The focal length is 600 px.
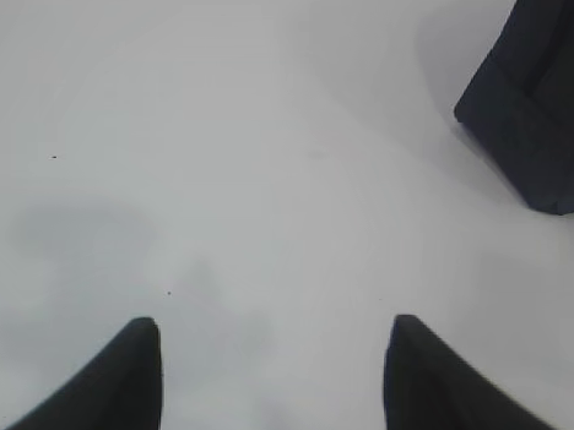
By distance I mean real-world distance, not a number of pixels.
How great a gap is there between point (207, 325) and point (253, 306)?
0.089ft

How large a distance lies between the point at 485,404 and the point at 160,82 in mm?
406

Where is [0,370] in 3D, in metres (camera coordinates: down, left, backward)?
(0.078, 0.144, -0.301)

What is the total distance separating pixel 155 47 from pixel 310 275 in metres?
0.245

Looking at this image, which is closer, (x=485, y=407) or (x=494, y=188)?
(x=485, y=407)

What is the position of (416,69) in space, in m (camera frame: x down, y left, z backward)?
(-0.116, -0.103, -0.483)

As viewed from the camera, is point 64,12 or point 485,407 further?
point 64,12

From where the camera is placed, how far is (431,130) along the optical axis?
1.438 ft

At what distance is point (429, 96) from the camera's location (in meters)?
0.463

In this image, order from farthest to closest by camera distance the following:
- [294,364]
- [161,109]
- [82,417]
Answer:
[161,109], [294,364], [82,417]

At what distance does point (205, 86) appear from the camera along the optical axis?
452mm

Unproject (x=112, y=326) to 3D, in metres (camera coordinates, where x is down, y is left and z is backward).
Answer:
(0.059, 0.093, -0.320)

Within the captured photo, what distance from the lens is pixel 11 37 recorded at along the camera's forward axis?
18.83 inches

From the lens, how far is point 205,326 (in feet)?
1.061

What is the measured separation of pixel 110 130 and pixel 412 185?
0.210 meters

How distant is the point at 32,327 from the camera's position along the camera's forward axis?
317 mm

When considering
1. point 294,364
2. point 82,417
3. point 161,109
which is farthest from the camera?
point 161,109

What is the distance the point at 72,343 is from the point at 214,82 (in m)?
0.228

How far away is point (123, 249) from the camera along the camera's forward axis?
0.352 m

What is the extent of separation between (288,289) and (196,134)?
14.1cm

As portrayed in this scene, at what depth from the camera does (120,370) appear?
0.311 ft

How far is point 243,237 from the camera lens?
0.363 m
